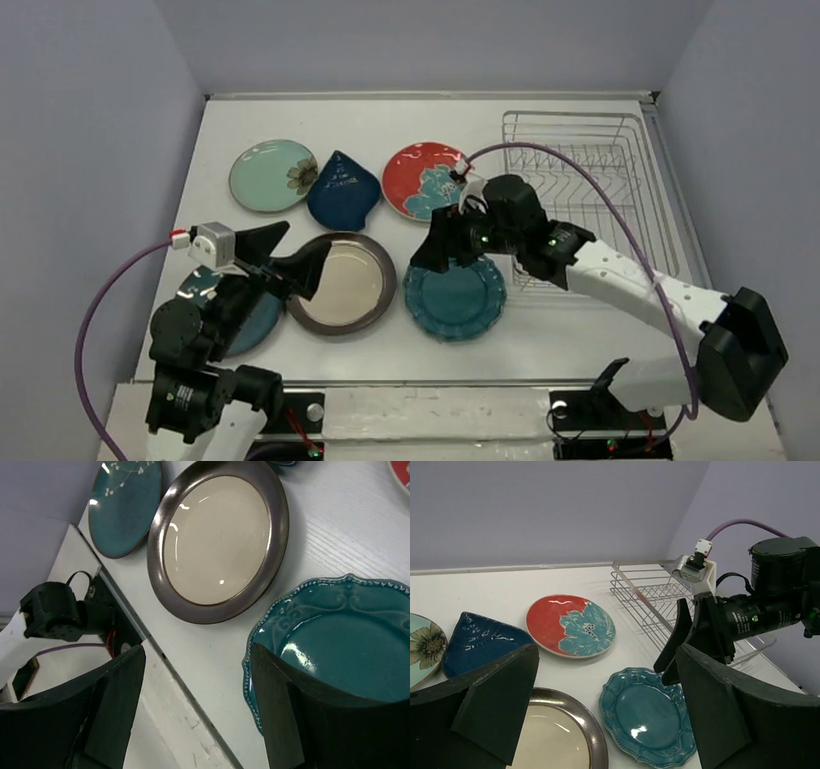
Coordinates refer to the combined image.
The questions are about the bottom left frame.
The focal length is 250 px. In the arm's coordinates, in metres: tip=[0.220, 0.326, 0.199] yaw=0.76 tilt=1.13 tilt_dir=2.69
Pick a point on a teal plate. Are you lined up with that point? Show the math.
Teal plate: at (333, 647)
Spot straight below the gripper: (291, 649)
Error right in the image ≈ 0.044 m
Error up in the image ≈ 0.001 m
Image right, in the arm's axes = (cos(yaw), sin(yaw)) = (cos(0.76), sin(0.76)) = (0.725, 0.689)
Image up, in the arm's axes = (-sin(yaw), cos(yaw)) = (-0.689, 0.725)
Move = error right * image right + error up * image up = 0.044 * (0.725, 0.689) + 0.001 * (-0.689, 0.725) = (0.031, 0.031) m
Goal = tip + move = (0.220, 0.326) + (0.031, 0.031) = (0.251, 0.357) m
Distance to move = sqrt(0.031^2 + 0.031^2) = 0.044 m
Lined up (within 0.02 m)? 0.044 >= 0.02, so no
